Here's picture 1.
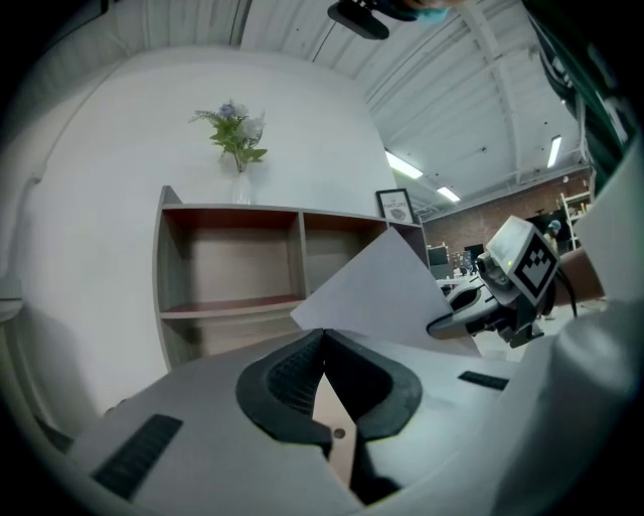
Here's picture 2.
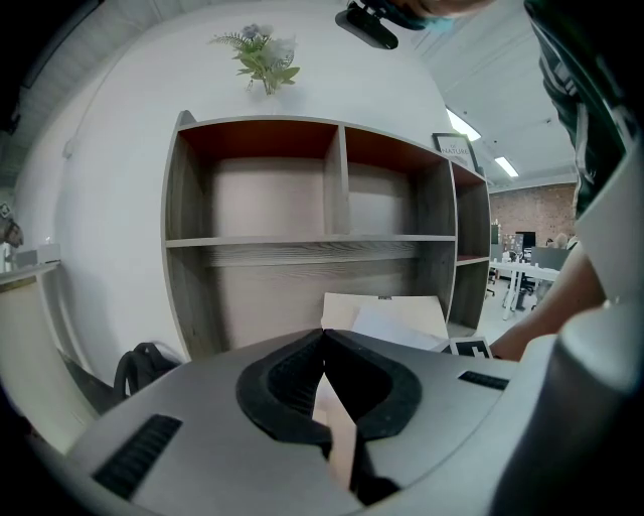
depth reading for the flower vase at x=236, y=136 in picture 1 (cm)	30.7
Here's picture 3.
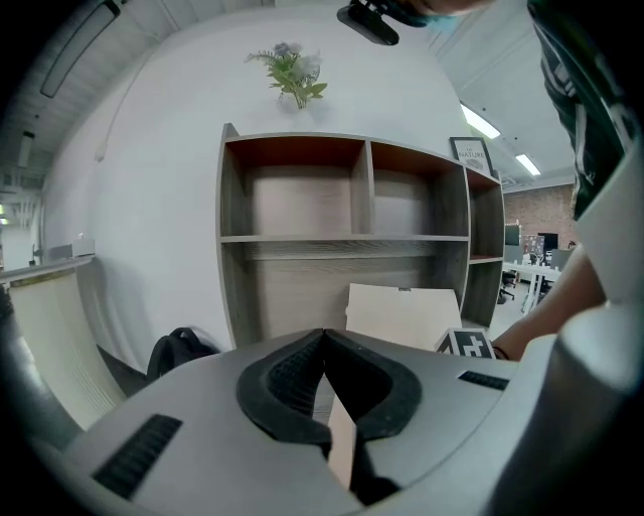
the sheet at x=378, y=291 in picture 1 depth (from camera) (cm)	20.3
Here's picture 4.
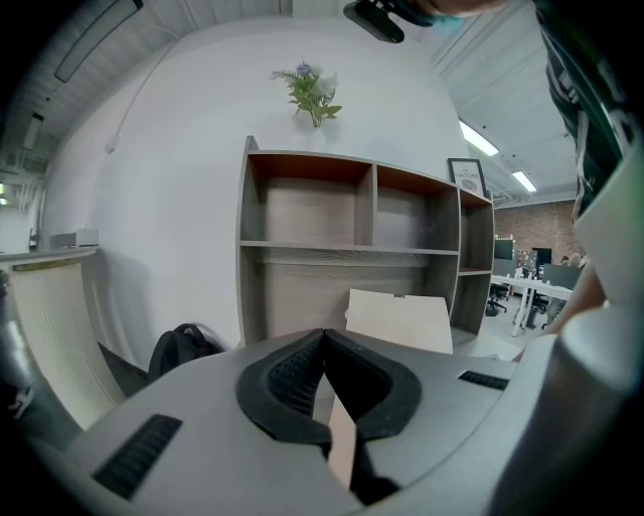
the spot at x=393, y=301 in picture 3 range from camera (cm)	40.1
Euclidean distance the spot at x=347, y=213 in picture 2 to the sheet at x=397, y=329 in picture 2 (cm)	28.9
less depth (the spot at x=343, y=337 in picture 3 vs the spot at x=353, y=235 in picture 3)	spot at x=343, y=337 in picture 3
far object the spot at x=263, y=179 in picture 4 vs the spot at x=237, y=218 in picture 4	spot at x=263, y=179 in picture 4
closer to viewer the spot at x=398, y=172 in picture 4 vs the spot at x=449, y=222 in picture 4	spot at x=398, y=172 in picture 4
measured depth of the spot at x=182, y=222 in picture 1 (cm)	30.2
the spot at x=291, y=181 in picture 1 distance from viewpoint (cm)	51.7
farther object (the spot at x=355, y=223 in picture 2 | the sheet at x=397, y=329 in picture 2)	spot at x=355, y=223 in picture 2
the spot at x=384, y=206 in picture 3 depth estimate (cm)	43.9
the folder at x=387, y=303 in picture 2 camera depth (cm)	36.8
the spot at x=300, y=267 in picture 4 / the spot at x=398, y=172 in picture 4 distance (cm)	40.4
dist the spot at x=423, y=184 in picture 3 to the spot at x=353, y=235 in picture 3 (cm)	38.5
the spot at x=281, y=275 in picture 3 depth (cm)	42.7
